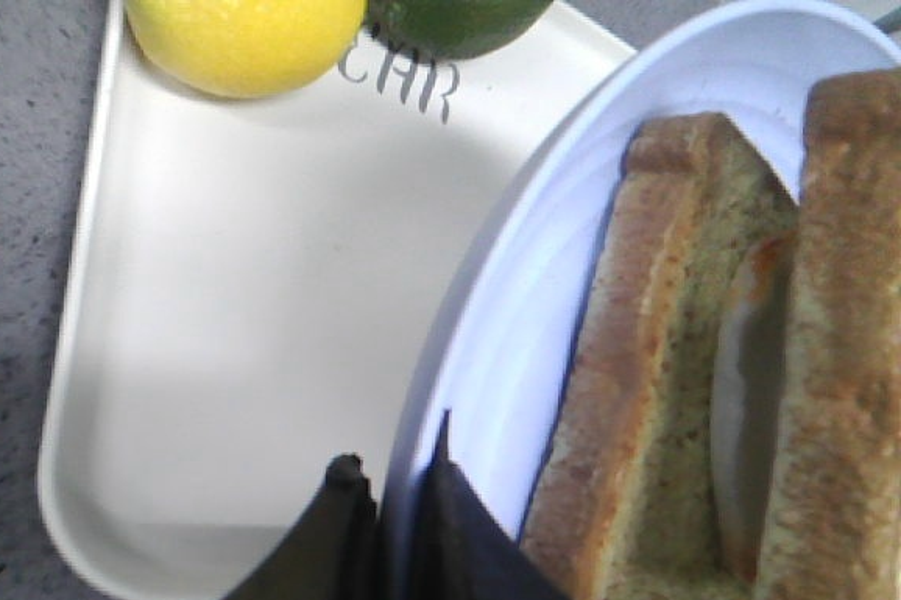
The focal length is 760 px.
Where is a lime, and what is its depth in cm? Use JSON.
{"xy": [459, 30], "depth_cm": 27.9}
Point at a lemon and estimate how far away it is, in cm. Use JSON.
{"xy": [231, 47], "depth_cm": 21.4}
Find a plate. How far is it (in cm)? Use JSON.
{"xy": [268, 248], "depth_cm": 25.2}
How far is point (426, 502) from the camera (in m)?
0.108
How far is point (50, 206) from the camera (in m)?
0.212
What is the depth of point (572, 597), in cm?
14.8
